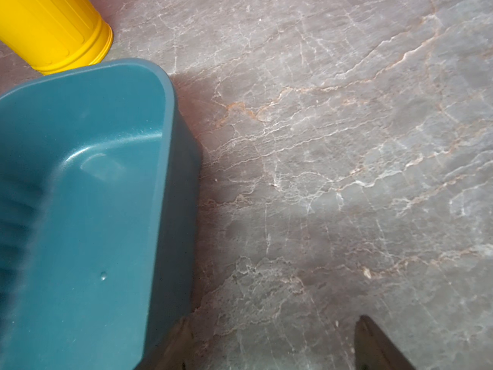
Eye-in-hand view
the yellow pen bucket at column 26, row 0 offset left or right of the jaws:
left: 0.21 meters
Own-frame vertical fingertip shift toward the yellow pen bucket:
up
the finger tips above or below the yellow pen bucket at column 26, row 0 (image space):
below
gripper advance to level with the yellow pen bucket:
0.20 meters
